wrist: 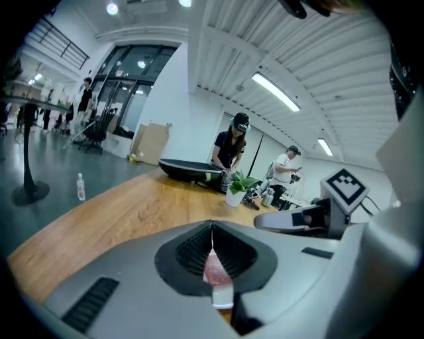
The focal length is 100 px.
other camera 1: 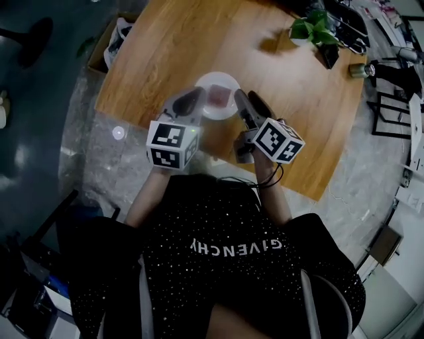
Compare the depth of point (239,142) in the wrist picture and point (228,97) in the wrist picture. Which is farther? point (228,97) in the wrist picture
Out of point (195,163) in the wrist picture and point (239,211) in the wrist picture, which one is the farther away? point (195,163) in the wrist picture
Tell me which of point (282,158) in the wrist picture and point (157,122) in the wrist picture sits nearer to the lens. point (282,158) in the wrist picture
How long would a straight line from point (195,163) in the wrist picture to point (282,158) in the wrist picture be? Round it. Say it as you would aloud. one hundred seventy-three centimetres
